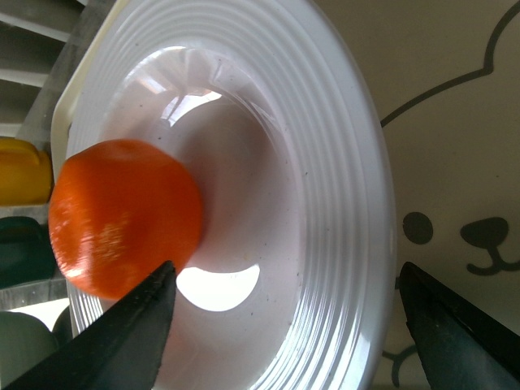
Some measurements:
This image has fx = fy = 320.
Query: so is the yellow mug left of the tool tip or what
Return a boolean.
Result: True
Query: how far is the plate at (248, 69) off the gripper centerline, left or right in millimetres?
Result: 12 mm left.
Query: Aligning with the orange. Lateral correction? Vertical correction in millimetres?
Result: 61 mm left, 3 mm up.
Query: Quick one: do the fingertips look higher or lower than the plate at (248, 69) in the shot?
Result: Lower.
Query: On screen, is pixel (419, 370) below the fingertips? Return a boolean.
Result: True.
